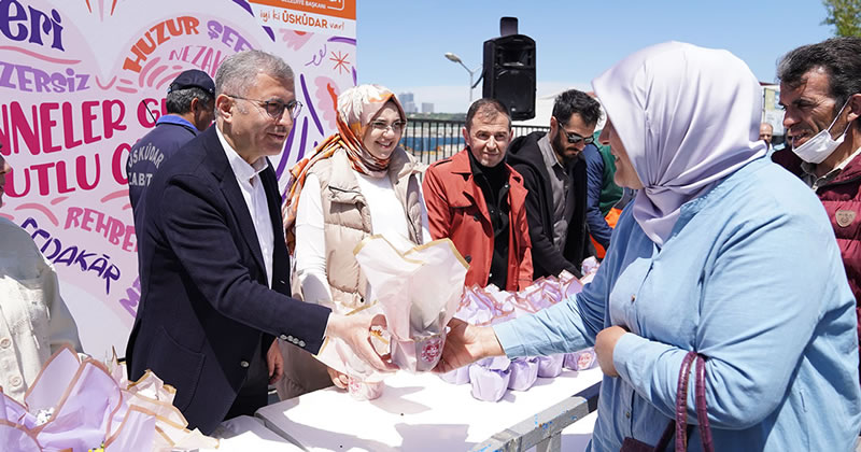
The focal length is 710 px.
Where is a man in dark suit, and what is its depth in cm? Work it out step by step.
Position in the image: (226, 257)
Edges: (213, 428), (242, 54)
Apparent size = √((242 − 213)² + (428 − 54)²) = 375 px
Actual size ≈ 74.1 cm
Depth = focal length × actual size ÷ apparent size = 710 × 74.1 ÷ 375 = 140.3 cm
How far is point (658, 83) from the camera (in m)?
1.027
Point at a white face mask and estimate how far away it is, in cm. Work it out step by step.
Position in the image: (821, 143)
Edges: (802, 159), (850, 99)
Apparent size = √((850 − 802)² + (159 − 99)²) = 77 px
Actual size ≈ 18.1 cm
Depth = focal length × actual size ÷ apparent size = 710 × 18.1 ÷ 77 = 166.9 cm
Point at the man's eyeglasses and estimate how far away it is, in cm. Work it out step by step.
Position in the image: (276, 107)
Edges: (226, 95), (300, 111)
Apparent size = √((300 − 226)² + (111 − 95)²) = 76 px
Actual size ≈ 15.8 cm
Depth = focal length × actual size ÷ apparent size = 710 × 15.8 ÷ 76 = 147.6 cm
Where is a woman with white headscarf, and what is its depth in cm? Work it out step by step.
Position in the image: (348, 214)
Edges: (296, 395), (384, 87)
Apparent size = √((384 − 296)² + (395 − 87)²) = 320 px
Actual size ≈ 85.7 cm
Depth = focal length × actual size ÷ apparent size = 710 × 85.7 ÷ 320 = 190.1 cm
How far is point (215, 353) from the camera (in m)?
1.396
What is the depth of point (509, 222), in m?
2.416
